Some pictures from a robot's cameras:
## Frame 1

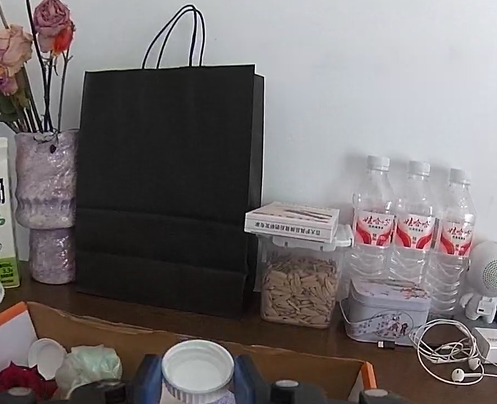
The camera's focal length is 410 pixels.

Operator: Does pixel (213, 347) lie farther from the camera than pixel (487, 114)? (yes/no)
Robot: No
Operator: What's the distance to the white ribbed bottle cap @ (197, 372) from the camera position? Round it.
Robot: 5 inches
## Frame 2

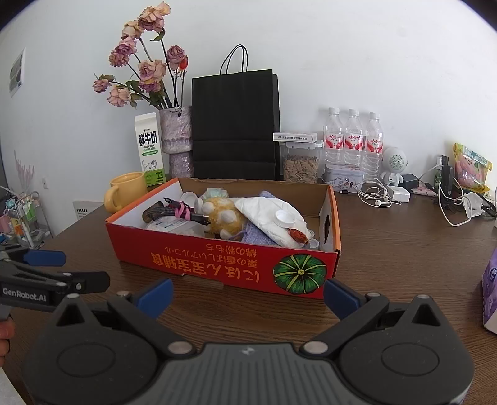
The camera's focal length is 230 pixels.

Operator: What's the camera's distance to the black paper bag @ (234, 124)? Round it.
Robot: 24 inches
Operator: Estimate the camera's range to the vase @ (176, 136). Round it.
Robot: 26 inches
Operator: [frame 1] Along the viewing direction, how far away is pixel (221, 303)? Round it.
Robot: 21 inches
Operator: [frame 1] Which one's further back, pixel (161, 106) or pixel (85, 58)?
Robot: Pixel (85, 58)
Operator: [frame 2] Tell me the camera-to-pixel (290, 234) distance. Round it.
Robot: 11 inches
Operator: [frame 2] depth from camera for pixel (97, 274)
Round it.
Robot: 6 inches
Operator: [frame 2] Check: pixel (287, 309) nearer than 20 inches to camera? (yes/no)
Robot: Yes
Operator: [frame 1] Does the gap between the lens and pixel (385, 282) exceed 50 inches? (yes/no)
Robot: No
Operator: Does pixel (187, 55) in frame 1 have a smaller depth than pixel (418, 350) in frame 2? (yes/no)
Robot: No
